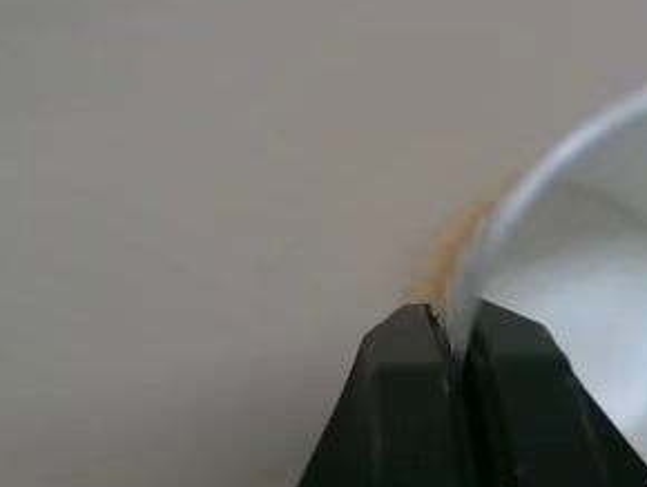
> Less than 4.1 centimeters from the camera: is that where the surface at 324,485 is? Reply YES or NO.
NO
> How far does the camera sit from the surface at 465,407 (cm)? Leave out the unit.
7.5
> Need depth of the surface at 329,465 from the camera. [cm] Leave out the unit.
6.7
